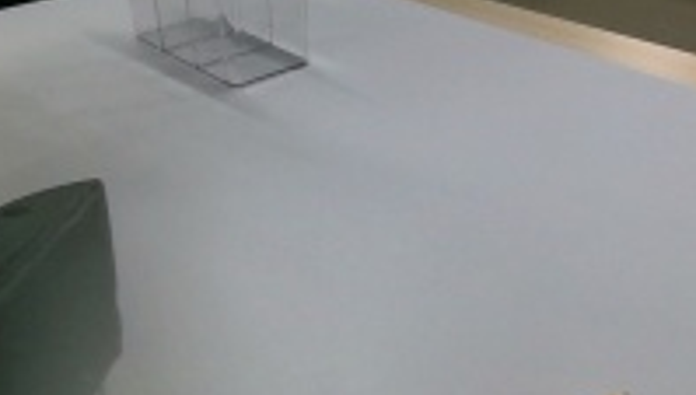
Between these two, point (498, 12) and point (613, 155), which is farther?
point (498, 12)

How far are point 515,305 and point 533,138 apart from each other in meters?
0.136

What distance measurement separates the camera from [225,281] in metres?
0.304

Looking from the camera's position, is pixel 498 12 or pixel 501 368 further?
pixel 498 12

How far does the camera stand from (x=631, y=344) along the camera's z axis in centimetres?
25.9

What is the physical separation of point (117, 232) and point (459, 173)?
158 millimetres

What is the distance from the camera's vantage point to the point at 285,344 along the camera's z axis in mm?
271

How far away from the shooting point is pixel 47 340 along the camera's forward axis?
7.8cm

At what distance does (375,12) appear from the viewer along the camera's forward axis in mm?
568

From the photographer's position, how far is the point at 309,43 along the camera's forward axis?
51.9 centimetres

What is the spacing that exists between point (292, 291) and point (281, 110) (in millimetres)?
163

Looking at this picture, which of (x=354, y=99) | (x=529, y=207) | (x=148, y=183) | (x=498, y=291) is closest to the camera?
(x=498, y=291)

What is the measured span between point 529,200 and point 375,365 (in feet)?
0.402

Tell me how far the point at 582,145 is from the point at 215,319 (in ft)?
0.684

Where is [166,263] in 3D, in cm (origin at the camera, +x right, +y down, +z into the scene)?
(-7.3, 2.6, 31.5)

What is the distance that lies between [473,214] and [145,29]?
29.0 centimetres

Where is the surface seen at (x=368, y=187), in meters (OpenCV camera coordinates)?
(0.011, -0.005, 0.358)

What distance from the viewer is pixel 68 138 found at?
0.413 m

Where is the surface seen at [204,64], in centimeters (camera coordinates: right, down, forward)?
(-8.8, -8.2, 47.3)

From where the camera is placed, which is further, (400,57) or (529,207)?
(400,57)

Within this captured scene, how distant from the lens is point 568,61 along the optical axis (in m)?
0.476

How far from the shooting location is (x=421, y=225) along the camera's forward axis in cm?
32.9

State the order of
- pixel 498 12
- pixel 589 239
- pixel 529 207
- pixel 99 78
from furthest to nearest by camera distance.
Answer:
pixel 498 12 → pixel 99 78 → pixel 529 207 → pixel 589 239
